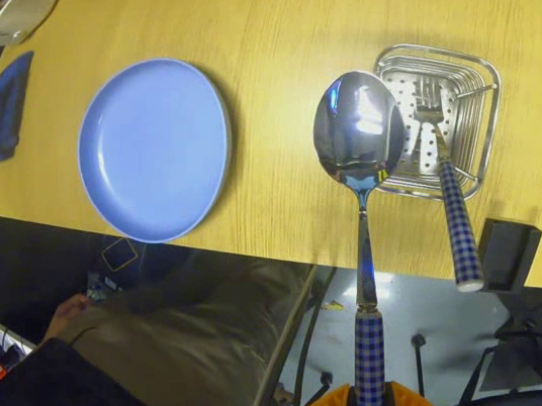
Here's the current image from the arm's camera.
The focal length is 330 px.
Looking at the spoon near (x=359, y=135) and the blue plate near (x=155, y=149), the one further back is the blue plate.
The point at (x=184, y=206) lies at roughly 333 millimeters from the camera.
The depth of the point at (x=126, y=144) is 347 millimeters.
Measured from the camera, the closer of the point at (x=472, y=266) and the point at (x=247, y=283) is the point at (x=472, y=266).
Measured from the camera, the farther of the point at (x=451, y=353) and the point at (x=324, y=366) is the point at (x=324, y=366).
